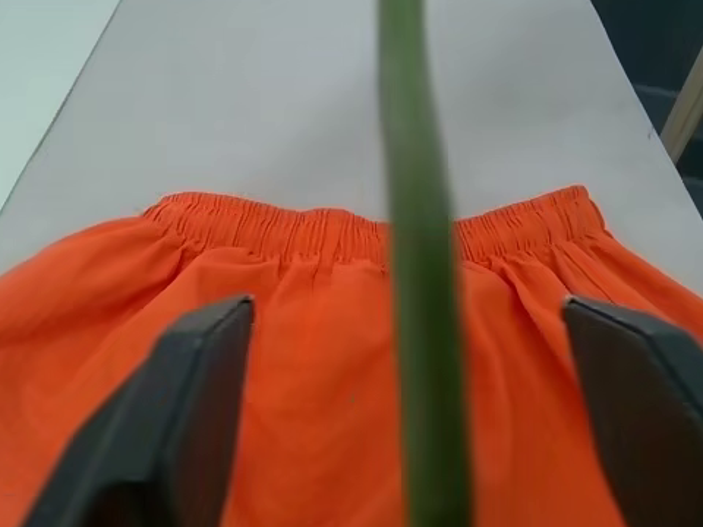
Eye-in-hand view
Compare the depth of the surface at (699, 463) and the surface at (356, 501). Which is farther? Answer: surface at (356, 501)
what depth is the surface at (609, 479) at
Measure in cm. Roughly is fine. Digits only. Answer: 9
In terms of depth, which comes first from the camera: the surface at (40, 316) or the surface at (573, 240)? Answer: surface at (40, 316)
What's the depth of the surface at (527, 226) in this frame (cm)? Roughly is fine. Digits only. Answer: 29
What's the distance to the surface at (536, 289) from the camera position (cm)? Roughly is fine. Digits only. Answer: 26
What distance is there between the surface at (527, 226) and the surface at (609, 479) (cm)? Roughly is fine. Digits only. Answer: 22
